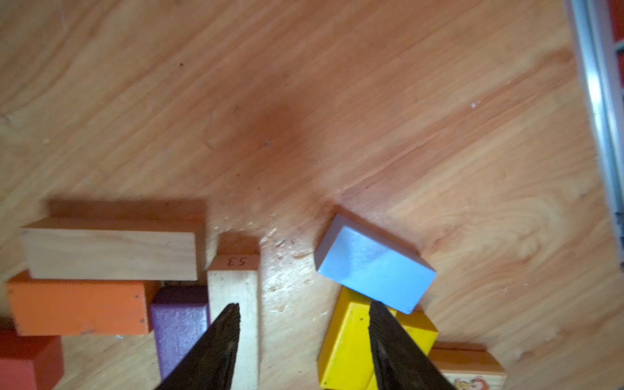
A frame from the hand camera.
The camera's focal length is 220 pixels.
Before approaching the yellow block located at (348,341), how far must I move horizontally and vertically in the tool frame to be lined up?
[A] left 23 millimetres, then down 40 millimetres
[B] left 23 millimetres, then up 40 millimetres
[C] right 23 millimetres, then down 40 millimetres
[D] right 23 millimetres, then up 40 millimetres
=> C
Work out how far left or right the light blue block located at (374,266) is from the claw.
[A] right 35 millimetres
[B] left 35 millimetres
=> A
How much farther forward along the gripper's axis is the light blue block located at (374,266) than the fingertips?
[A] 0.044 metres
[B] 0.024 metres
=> B
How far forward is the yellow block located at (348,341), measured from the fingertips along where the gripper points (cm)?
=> 1.3 centimetres
